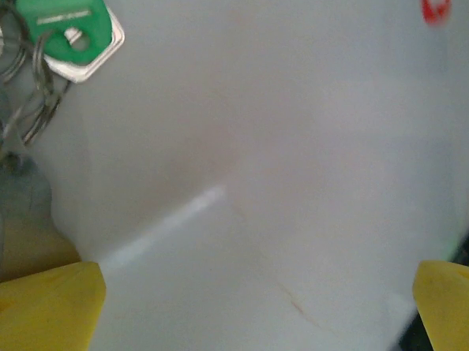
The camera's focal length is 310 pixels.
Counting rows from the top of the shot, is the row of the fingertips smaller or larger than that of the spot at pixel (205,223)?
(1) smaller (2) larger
(2)
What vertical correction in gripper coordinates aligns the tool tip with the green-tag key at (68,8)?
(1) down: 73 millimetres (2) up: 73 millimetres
(2)
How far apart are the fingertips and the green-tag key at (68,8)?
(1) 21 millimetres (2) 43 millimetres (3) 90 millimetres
(3)
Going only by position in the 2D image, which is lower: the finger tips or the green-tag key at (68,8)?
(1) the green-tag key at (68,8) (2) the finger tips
(2)
